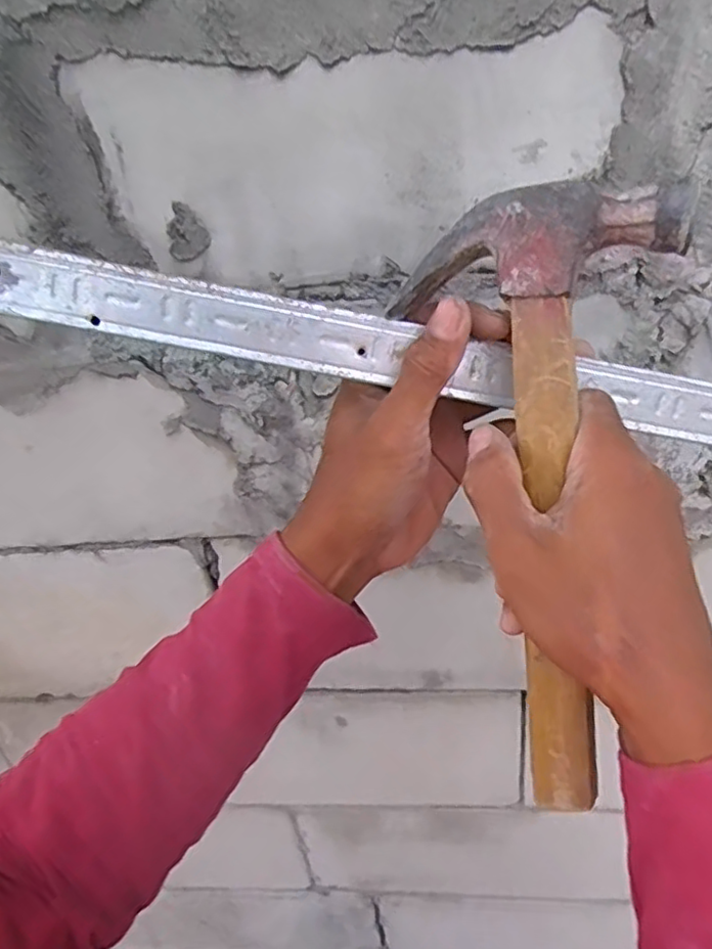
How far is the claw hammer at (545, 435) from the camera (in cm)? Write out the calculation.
Edges: (645, 186), (541, 808)
True size parallel to the image plane ~ 27.3 cm
Size in pixels = sqrt((645 - 541)**2 + (808 - 186)**2) = 631 px
Focal length ~ 650 px
Depth = focal length * true size / size in pixels = 650 * 27.3 / 631 = 28.1 cm
